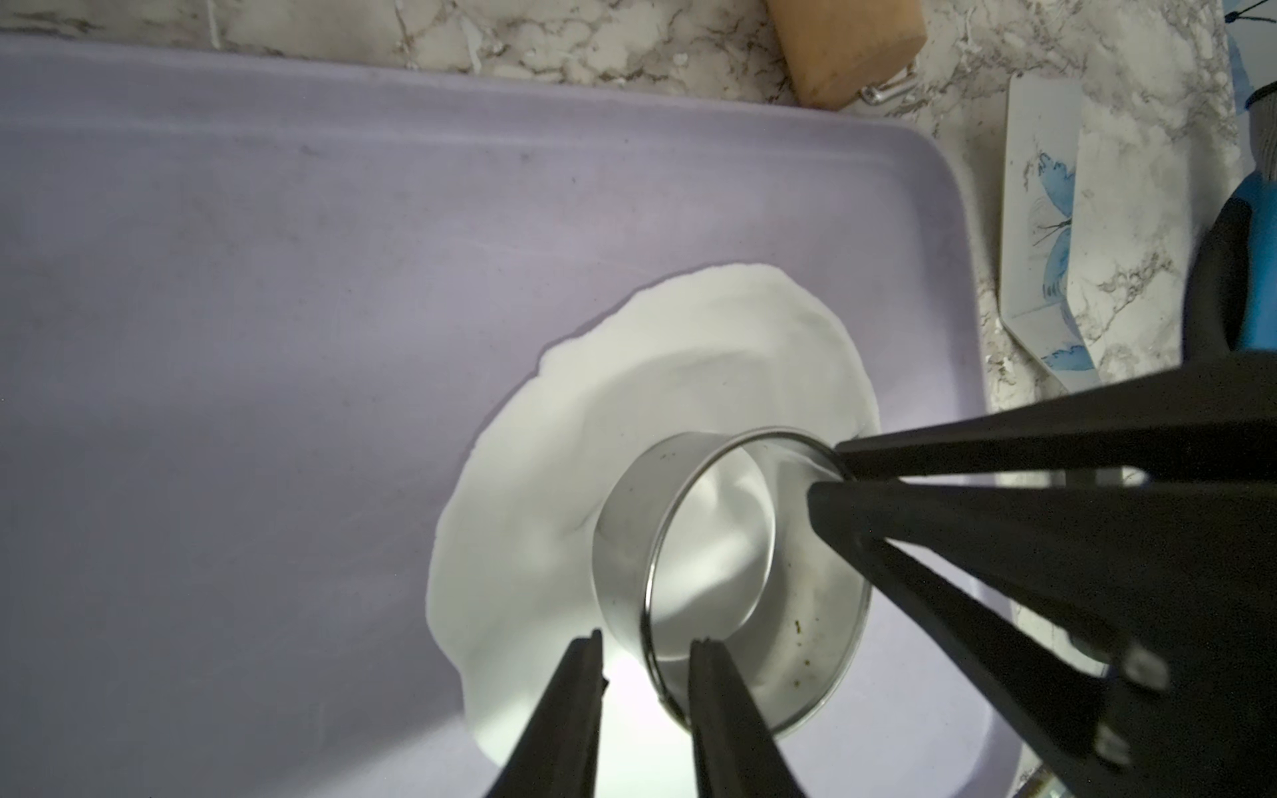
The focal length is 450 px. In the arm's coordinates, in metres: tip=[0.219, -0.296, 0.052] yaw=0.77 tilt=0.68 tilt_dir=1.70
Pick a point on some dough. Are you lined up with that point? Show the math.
Dough: pixel (657, 386)
Going straight down, the gripper lands at: (620, 635)
Offset right in the image ≈ 0.021 m
Offset up in the image ≈ 0.059 m
Image right, in the arm's axes = (cos(yaw), sin(yaw)) = (cos(0.77), sin(0.77)) = (0.718, 0.696)
Image up, in the arm's axes = (-sin(yaw), cos(yaw)) = (-0.696, 0.718)
Move = offset right × image right + offset up × image up = 0.021 × (0.718, 0.696) + 0.059 × (-0.696, 0.718) = (-0.026, 0.057) m
New position = tip + move = (0.219, -0.296) + (-0.026, 0.057) = (0.193, -0.239) m
Distance to move = √((-0.026)² + 0.057²) = 0.063 m
Lined up (within 0.02 m)? 0.063 ≥ 0.02, so no
